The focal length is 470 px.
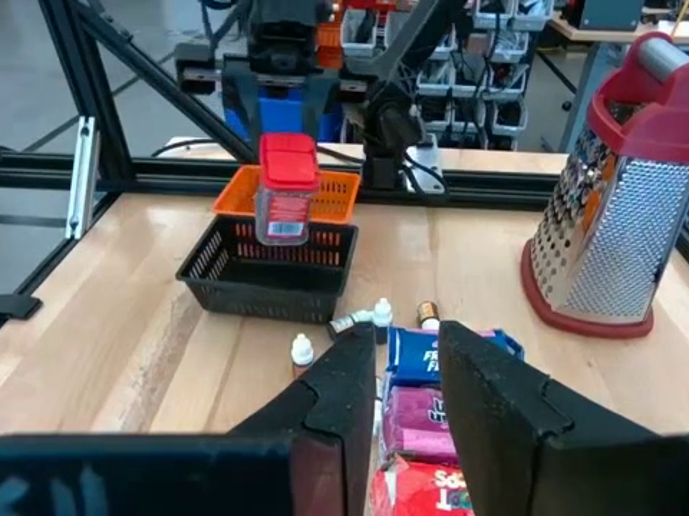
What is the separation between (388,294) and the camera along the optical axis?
0.489m

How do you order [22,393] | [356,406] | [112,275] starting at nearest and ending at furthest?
1. [356,406]
2. [22,393]
3. [112,275]

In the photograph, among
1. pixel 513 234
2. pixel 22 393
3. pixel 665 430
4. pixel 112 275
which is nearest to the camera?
pixel 665 430

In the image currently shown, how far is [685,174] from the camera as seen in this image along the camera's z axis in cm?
34.9

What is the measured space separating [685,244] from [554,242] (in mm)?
217

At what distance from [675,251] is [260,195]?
0.501 m

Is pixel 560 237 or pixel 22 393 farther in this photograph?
pixel 560 237

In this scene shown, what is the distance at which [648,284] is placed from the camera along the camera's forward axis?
40.7cm

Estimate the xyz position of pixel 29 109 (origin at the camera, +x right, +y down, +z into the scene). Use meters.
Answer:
(-2.088, -0.985, 3.112)

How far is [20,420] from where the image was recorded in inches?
14.66

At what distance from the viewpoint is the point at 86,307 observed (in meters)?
0.474

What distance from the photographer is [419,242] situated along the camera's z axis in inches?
22.19

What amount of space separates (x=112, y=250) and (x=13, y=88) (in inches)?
148.53

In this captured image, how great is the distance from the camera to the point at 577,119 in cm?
238.1

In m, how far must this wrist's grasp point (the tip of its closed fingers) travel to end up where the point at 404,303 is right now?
0.374

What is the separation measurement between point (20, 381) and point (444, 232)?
0.463 meters

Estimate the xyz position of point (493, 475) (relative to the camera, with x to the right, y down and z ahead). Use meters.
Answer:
(0.023, 0.034, 0.072)

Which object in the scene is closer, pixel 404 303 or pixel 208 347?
pixel 208 347

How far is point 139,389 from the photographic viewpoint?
39.5 cm

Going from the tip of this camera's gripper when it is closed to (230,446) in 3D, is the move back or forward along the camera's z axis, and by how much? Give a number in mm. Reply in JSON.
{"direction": "back", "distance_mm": 74}

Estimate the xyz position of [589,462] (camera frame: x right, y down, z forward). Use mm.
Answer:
(25, 21, 46)

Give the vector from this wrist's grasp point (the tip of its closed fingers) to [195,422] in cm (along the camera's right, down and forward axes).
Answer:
(-13.2, 11.2, 26.1)

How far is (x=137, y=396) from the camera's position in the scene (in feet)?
1.279

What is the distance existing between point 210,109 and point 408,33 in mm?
256

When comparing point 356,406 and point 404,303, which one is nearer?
point 356,406

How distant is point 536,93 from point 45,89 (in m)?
3.595

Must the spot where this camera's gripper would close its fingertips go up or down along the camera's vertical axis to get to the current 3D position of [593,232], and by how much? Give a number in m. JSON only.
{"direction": "up", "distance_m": 0.041}
